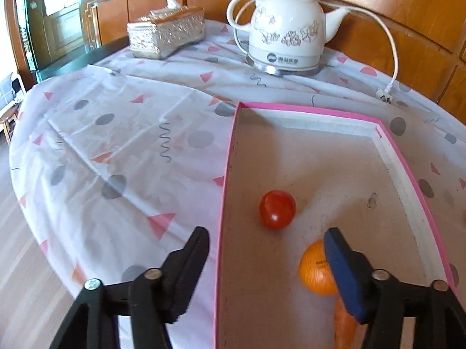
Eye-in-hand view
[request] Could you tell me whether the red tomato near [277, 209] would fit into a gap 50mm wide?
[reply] yes
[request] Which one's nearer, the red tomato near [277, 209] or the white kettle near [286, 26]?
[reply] red tomato
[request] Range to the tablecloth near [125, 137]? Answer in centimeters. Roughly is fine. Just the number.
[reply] 23
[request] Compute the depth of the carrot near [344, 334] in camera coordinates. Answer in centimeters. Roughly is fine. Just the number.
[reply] 11
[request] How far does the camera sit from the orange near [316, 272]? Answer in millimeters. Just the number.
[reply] 127
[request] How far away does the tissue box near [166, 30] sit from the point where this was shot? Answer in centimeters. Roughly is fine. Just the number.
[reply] 36
